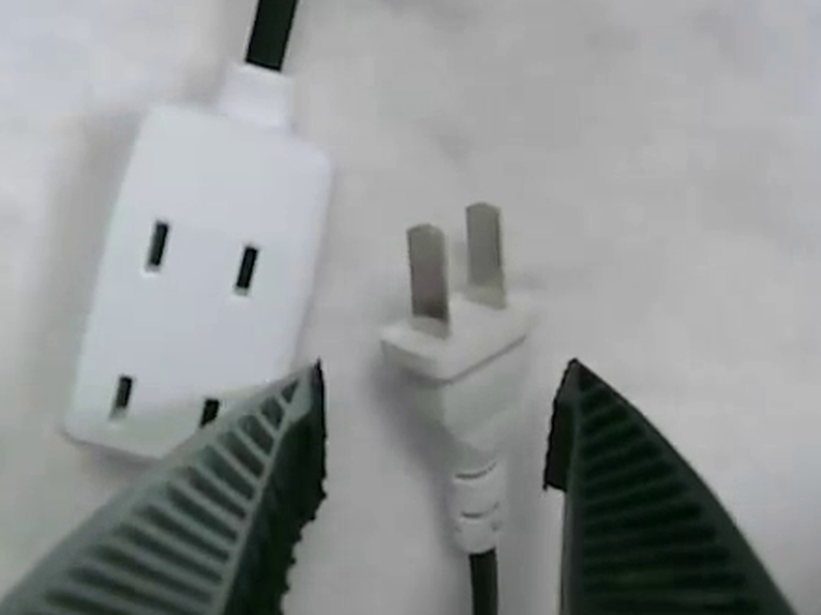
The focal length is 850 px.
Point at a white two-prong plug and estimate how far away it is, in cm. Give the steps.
Location: (459, 346)
Edges: (402, 370), (523, 384)
Size in pixels = sqrt((523 - 402)^2 + (384 - 370)^2) = 122 px
True size: about 2.0 cm
Distance = focal length * true size / size in pixels = 850 * 2.0 / 122 = 13.9 cm
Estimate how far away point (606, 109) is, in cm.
13.2
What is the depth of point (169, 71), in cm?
13.0
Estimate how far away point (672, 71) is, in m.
0.13
